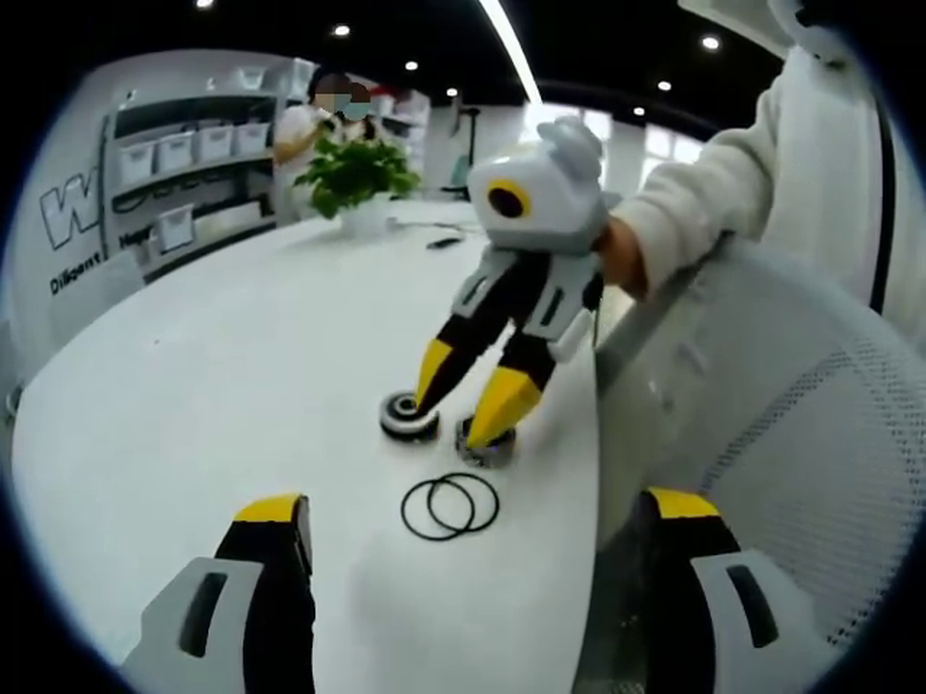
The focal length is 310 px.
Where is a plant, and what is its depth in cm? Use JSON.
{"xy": [358, 169], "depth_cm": 65.7}
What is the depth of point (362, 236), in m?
0.789
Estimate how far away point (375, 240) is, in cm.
74.5
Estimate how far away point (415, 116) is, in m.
3.236
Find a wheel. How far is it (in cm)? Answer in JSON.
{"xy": [400, 420], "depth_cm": 20.6}
